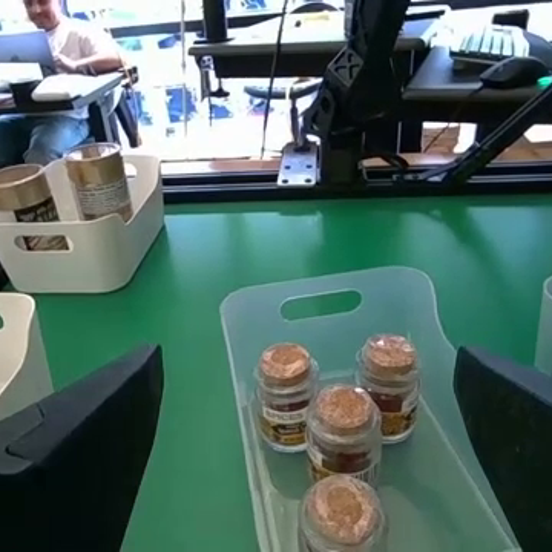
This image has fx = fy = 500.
Input: I want to add a text label beside the tan-lidded jar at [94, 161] on its side facing the gripper. Should it go to the right or left of the tan-lidded jar?
(a) left (b) right
Output: (b)
Input: Does the tan-lidded jar appear somewhere other than left of the photo's centre?
(a) yes (b) no
Output: (b)
